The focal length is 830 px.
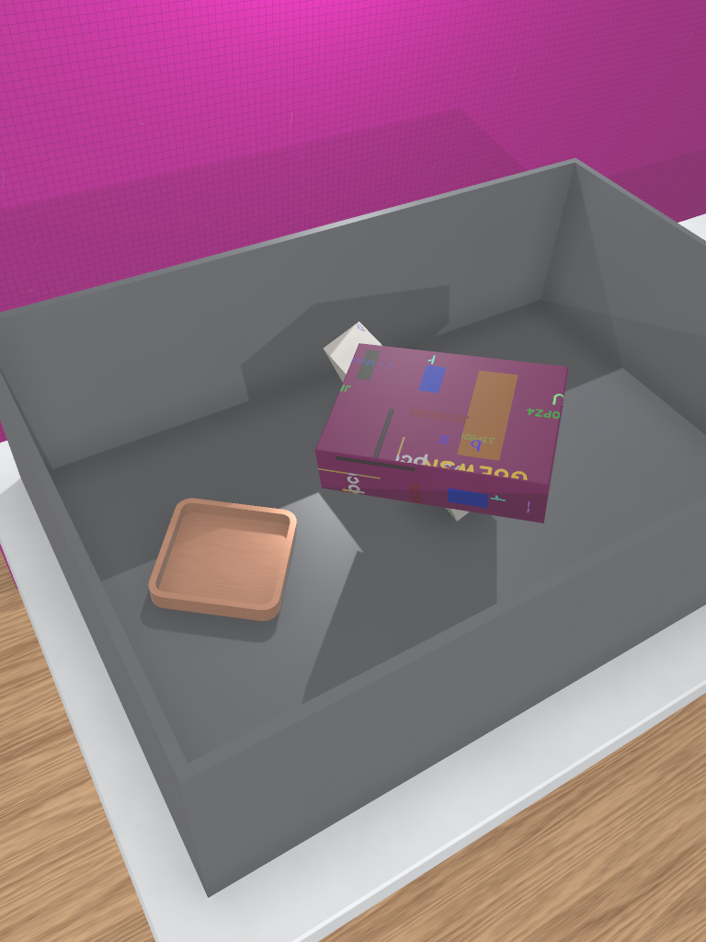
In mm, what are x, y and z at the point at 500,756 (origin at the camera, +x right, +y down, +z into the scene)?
(103, 200, 583)

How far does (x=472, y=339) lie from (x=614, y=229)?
180 millimetres

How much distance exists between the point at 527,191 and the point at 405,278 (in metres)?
0.151

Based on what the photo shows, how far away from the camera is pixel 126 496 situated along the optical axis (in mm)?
727

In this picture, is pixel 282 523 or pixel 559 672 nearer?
pixel 559 672

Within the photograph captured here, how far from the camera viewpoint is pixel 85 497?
724 mm

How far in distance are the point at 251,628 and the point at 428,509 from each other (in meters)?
0.193

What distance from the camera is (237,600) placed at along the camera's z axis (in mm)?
654

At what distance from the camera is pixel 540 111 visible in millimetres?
1290

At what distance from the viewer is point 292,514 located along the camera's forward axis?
702mm

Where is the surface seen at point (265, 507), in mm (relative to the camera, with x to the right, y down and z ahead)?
(-74, 31, 706)

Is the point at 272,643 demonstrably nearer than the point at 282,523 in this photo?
Yes

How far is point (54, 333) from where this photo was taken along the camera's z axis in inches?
25.73

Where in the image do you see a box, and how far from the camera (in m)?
(445, 430), 0.597 m

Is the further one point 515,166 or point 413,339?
point 515,166

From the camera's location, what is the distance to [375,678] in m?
0.430

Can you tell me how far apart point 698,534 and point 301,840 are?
327 millimetres

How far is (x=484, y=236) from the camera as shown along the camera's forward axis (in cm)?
84.1
